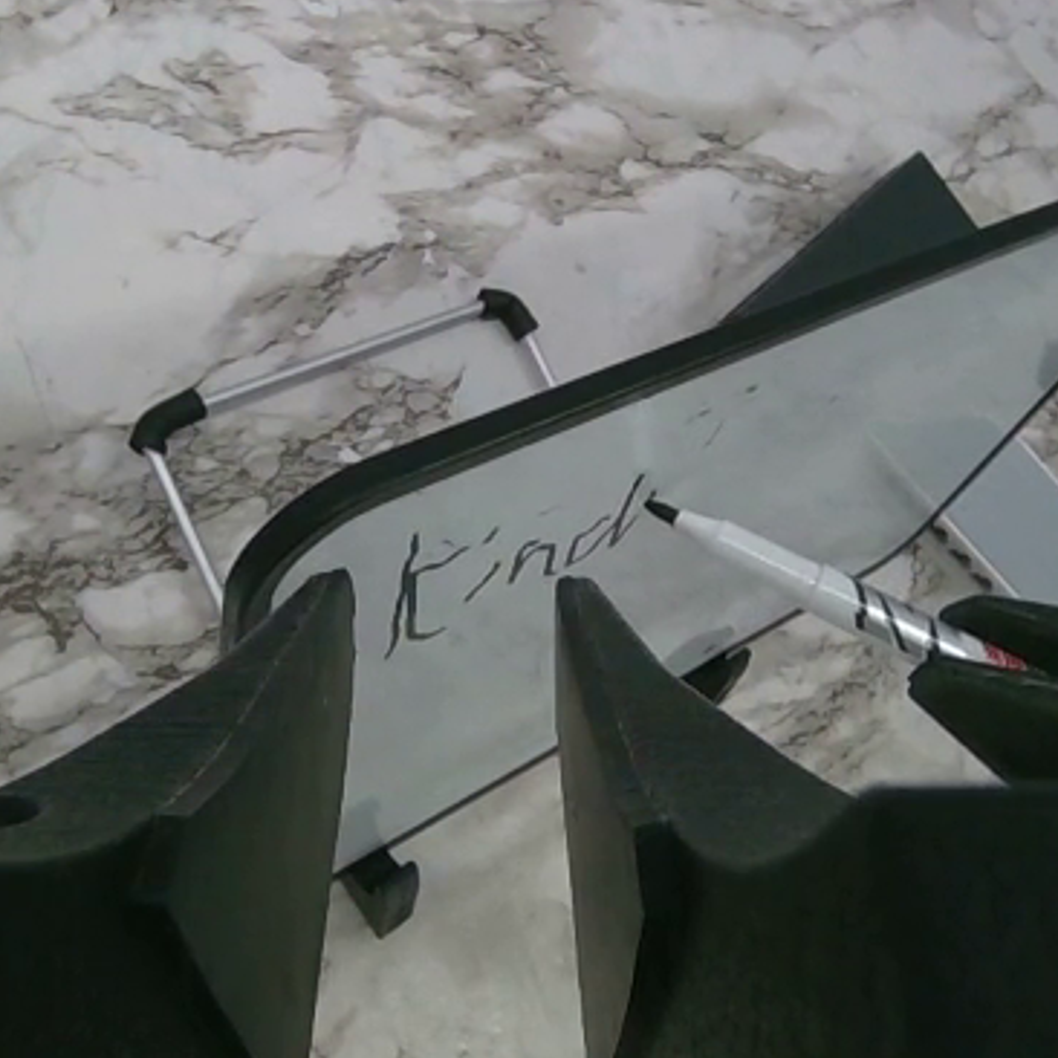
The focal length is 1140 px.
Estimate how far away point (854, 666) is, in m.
0.455
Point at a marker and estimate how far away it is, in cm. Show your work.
Position in the image: (825, 591)
Edges: (645, 505), (965, 661)
Size in the image = √((965 - 645)² + (661 - 505)²) = 356 px
Real size ≈ 6.7 cm
Depth = focal length × real size / size in the image = 1140 × 6.7 / 356 = 21.5 cm
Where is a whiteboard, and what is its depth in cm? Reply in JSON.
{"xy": [761, 423], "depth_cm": 23.0}
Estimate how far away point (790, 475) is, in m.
0.272
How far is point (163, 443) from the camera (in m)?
0.353
